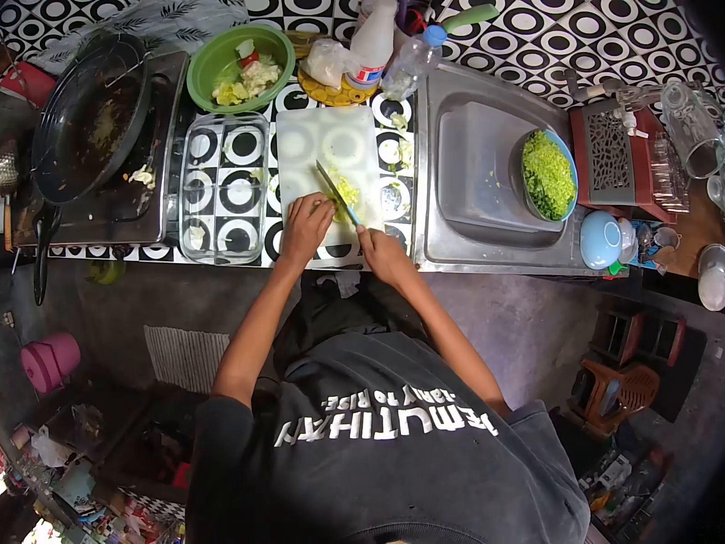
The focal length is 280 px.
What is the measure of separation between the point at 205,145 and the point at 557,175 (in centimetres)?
74.2

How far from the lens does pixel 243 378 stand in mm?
346

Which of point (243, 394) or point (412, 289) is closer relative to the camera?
point (243, 394)

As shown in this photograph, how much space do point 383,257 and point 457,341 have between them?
16.9 cm

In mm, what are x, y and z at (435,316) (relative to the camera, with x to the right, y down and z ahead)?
(106, 64, 394)

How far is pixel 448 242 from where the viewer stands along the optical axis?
0.59 metres

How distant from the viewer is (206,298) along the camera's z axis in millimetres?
1266

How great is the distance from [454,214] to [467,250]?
0.09m

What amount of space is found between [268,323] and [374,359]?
0.569 ft

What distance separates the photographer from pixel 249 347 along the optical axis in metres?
0.37

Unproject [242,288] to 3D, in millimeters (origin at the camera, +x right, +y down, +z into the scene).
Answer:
(-587, 82, 1280)

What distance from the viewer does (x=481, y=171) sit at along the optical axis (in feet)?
1.78

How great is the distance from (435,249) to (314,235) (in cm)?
26.3

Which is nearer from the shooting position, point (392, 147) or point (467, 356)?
point (467, 356)

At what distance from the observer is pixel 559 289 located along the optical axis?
1.75 meters

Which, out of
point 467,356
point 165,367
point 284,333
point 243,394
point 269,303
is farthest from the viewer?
point 165,367

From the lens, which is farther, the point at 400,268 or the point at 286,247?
the point at 286,247

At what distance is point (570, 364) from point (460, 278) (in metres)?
1.69

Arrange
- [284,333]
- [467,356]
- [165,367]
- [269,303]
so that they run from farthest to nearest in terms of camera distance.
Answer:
[165,367] > [284,333] > [269,303] > [467,356]

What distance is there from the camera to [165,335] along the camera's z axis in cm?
125.0

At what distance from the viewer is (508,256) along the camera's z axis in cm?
62.0

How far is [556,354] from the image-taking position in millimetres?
1855

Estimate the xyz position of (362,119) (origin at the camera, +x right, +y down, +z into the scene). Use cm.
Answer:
(0.5, -30.9, 50.9)
